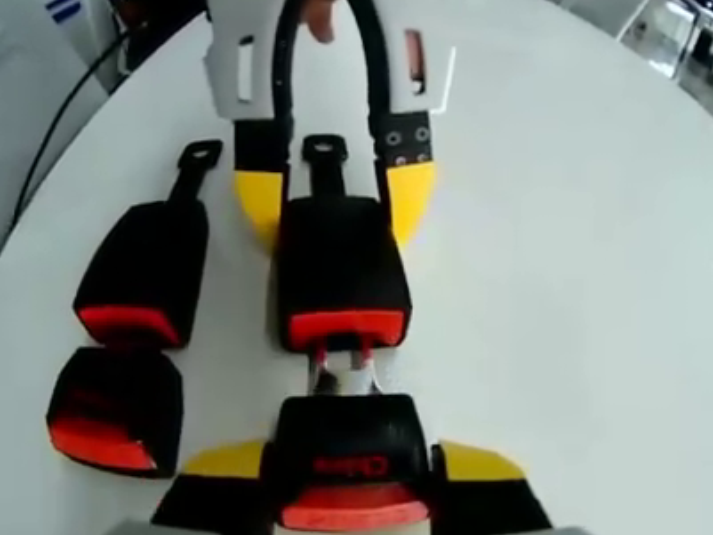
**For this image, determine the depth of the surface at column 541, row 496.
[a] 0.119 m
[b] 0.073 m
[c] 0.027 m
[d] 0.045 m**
a

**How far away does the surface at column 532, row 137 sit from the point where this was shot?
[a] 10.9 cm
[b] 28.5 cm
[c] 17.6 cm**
b

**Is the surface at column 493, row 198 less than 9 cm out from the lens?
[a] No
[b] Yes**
a

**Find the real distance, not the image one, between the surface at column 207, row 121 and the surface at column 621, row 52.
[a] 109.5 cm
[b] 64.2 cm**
a

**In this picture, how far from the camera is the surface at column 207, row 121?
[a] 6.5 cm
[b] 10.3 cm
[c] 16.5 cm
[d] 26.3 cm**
d

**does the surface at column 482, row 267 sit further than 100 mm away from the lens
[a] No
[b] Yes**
b

